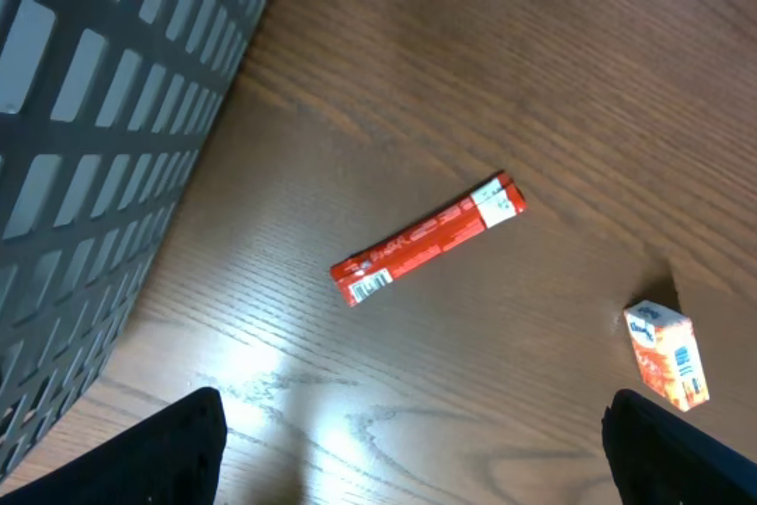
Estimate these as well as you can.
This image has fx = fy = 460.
Moving the red stick packet @ (494, 202) over to the small orange box @ (662, 331) requires a horizontal shift in the frame to the right.
The way the red stick packet @ (494, 202) must go, vertically in the frame, to land at the small orange box @ (662, 331) is down.
